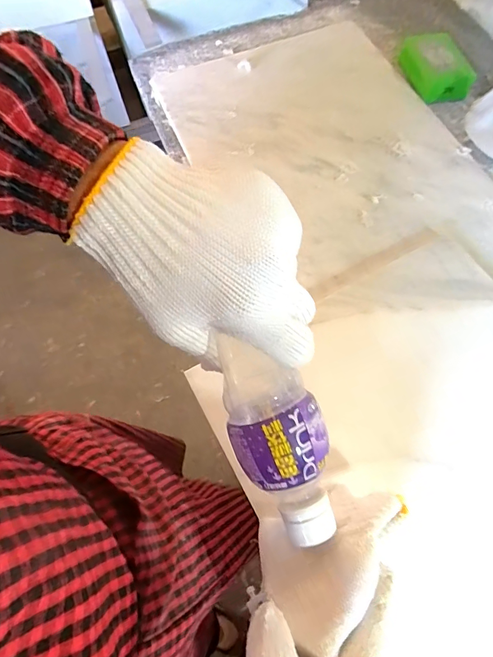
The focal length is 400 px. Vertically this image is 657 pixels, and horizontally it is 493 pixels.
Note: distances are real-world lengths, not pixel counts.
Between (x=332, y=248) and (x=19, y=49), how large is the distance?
0.311m

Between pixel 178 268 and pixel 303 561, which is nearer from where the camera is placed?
pixel 178 268

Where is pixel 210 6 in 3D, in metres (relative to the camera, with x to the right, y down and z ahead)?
(-0.110, -0.980, 1.217)

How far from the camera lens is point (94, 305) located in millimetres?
1339

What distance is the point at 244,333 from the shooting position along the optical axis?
0.202 metres

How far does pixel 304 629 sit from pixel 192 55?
64.3 cm

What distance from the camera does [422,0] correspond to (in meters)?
0.597

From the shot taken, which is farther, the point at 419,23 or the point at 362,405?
the point at 419,23

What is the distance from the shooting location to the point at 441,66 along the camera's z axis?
0.492 meters

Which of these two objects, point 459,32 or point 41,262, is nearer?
point 459,32

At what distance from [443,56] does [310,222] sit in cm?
29.9

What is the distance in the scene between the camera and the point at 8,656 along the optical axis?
14.1 cm

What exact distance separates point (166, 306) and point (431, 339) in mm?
270

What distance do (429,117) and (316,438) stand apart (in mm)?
453

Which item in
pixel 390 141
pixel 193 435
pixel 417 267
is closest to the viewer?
pixel 417 267

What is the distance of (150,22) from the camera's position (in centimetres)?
119.9

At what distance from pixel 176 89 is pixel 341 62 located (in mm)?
227

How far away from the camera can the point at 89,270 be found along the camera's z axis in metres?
1.408

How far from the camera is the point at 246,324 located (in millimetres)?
195

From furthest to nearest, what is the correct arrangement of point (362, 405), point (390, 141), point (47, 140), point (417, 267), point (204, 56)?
1. point (204, 56)
2. point (390, 141)
3. point (417, 267)
4. point (362, 405)
5. point (47, 140)

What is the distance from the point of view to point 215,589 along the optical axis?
0.376 meters

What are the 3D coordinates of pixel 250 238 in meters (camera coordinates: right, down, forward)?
(0.002, -0.042, 0.187)

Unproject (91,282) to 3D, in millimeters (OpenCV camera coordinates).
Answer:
(-534, -157, 1374)
